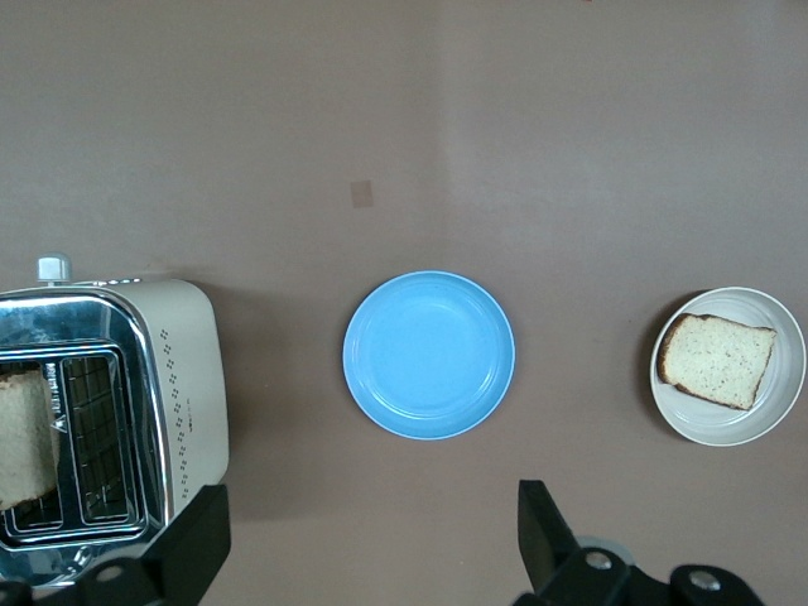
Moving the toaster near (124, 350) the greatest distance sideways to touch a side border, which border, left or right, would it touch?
Right.
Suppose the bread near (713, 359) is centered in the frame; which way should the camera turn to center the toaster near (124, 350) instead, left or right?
Left.
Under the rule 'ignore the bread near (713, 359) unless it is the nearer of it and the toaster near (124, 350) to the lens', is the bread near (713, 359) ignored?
Yes.
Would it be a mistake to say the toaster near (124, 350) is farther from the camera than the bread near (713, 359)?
Yes.
